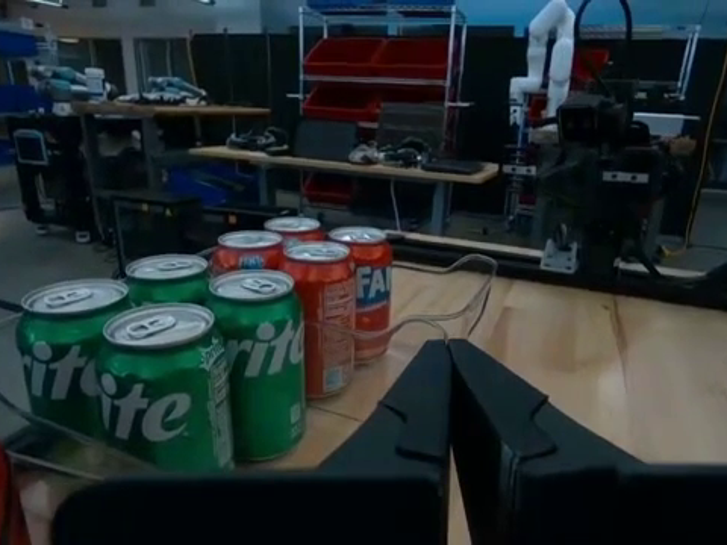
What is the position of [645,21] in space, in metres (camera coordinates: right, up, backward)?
(2.153, 1.913, -3.578)

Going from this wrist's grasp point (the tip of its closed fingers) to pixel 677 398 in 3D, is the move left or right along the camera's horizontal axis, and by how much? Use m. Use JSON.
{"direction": "right", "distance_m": 0.273}

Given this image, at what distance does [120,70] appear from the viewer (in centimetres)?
480.8

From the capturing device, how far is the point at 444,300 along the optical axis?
2.146 feet

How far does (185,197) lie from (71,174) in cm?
146.1

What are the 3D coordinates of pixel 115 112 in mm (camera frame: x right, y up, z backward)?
(-1711, 1108, -3523)

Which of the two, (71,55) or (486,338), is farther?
(71,55)

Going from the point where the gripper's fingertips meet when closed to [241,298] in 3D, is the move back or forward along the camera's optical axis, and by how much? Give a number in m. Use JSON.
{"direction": "forward", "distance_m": 0.207}

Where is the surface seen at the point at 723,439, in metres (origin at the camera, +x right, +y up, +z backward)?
(0.292, -0.136, -0.373)

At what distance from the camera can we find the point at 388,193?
356.0 cm

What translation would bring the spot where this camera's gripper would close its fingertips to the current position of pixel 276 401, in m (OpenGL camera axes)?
(-0.076, -0.067, -0.226)

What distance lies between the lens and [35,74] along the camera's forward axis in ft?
12.780

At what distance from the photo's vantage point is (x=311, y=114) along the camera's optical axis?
11.930ft

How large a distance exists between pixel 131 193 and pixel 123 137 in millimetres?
996

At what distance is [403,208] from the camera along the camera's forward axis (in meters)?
3.525

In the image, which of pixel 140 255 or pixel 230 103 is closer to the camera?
pixel 140 255

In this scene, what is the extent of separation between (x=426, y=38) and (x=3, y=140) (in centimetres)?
374.4

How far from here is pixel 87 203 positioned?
3.911 metres

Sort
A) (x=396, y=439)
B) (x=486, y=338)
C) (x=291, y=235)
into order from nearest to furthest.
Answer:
1. (x=396, y=439)
2. (x=291, y=235)
3. (x=486, y=338)

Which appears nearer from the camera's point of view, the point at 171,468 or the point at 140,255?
the point at 171,468

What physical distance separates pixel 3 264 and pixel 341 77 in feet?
8.614

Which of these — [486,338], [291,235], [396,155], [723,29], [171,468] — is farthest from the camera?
[723,29]

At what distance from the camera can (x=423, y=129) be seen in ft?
10.107

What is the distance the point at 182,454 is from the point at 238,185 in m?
3.628

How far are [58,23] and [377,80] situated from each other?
10.766 ft

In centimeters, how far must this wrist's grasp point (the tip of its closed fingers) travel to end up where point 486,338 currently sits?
46.0

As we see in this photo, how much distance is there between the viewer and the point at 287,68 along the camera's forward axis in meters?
4.266
